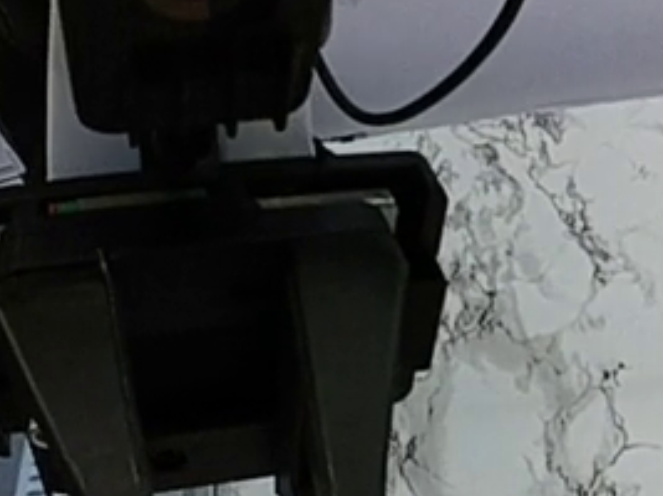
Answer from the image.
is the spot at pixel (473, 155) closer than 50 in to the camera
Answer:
Yep
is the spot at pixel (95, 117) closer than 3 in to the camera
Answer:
Nope
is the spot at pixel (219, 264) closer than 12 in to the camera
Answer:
Yep
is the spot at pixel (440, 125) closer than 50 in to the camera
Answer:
Yep
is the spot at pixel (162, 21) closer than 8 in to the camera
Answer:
Yep
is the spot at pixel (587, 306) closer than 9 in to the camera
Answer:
Nope
